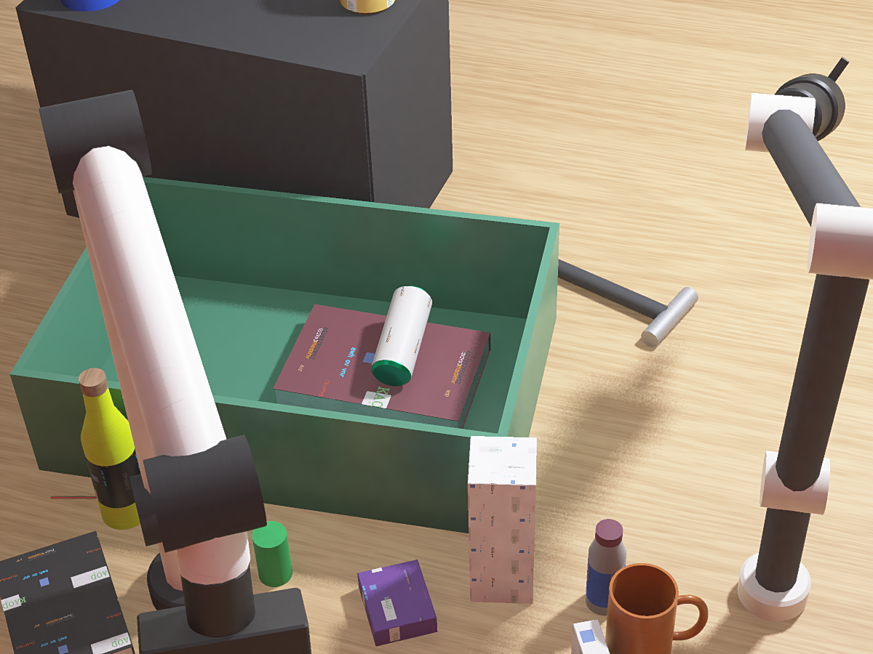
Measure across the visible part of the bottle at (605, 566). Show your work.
Physical size ≈ 3.7 cm
Endpoints: (588, 565), (621, 568)
Size in the image = sqrt((621 - 588)^2 + (568 - 565)^2) = 33 px
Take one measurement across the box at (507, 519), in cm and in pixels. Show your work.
Physical size ≈ 7.1 cm
Endpoints: (468, 519), (534, 520)
Size in the image = sqrt((534 - 468)^2 + (520 - 519)^2) = 66 px
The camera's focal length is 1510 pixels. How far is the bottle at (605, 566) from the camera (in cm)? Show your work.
Depth = focal length * physical size / size in the image = 1510 * 3.7 / 33 = 169.3 cm
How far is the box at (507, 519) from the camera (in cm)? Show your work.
Depth = focal length * physical size / size in the image = 1510 * 7.1 / 66 = 162.4 cm
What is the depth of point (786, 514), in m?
1.607
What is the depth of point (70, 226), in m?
2.278
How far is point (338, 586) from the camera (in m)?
1.762
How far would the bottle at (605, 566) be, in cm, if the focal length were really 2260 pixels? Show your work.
Depth = focal length * physical size / size in the image = 2260 * 3.7 / 33 = 253.4 cm
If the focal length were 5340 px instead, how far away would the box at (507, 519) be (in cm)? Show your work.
Depth = focal length * physical size / size in the image = 5340 * 7.1 / 66 = 574.5 cm
